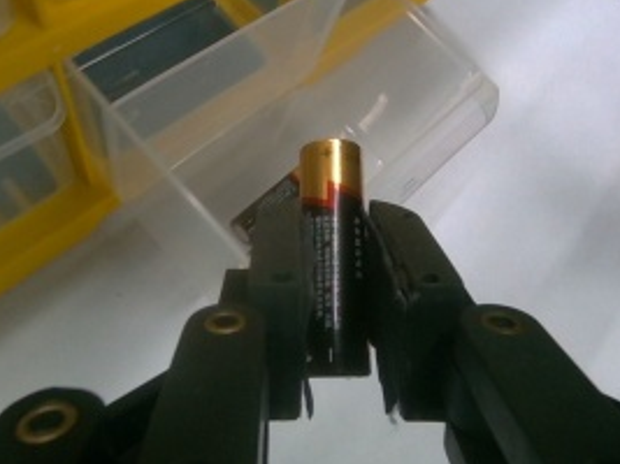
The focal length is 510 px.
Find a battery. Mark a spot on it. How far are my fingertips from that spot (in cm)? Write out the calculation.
Where the fingertips would meet: at (328, 247), depth ≈ 11.4 cm
Battery: at (330, 198), depth ≈ 8.9 cm
Forward = object depth − fingertip depth = 8.9 − 11.4 = -2.5 cm
Right of the fingertips ≈ -0.2 cm
Down from the fingertips ≈ -1.0 cm
Distance = √(forward² + right² + down²) = √((-2.5)² + (-0.2)² + (-1.0)²) = 2.7 cm
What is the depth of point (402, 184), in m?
0.16
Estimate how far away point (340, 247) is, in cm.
8.9
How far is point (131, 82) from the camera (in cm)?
25.5
